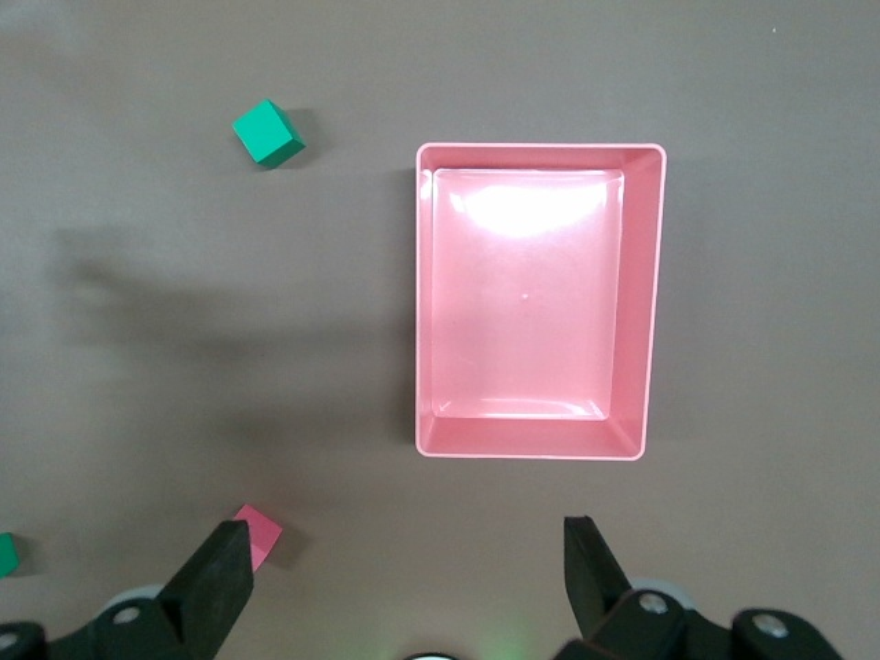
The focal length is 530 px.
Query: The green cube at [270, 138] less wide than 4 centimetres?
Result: No
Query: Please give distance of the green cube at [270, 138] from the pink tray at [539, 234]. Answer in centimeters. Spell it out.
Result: Thirty-two centimetres
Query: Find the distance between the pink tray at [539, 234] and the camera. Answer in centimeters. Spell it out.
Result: Sixty-two centimetres
